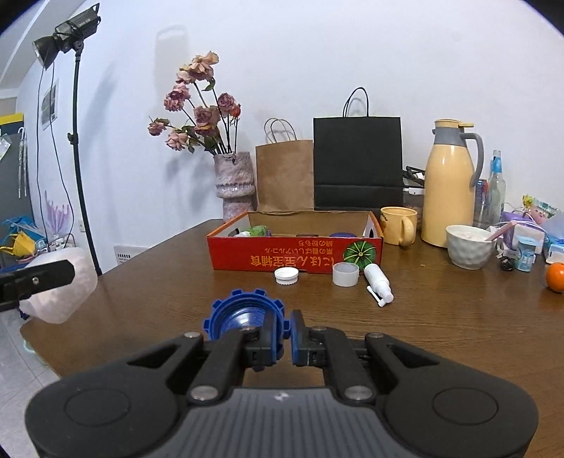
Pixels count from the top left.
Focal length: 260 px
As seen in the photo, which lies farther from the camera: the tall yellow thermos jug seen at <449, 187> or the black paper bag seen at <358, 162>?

black paper bag

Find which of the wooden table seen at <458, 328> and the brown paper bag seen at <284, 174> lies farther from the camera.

brown paper bag

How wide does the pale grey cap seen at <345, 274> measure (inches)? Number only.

1.7

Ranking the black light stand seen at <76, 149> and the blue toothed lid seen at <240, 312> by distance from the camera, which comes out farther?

black light stand

